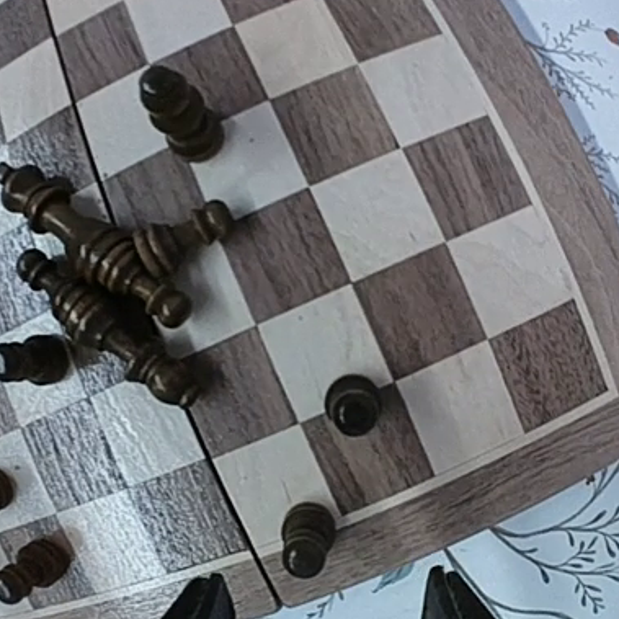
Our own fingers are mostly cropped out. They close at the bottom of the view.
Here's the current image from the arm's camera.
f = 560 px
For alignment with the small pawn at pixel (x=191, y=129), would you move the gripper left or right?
To grasp the small pawn at pixel (x=191, y=129), the jaws have to slide left.
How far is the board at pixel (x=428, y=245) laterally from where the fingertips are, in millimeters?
To line the gripper up with the board at pixel (x=428, y=245), it needs to move 31 mm to the right.
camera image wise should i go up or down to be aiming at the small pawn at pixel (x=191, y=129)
In my own camera frame, to point at the small pawn at pixel (x=191, y=129) I have to go up.
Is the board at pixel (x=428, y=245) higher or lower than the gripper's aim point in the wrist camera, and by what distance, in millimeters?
In tool coordinates, the vertical delta from the gripper's pointing axis to the board at pixel (x=428, y=245) is 38 mm up.
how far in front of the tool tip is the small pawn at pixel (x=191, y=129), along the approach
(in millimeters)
The along-axis distance from the fingertips to the small pawn at pixel (x=191, y=129) works out to 92 mm.
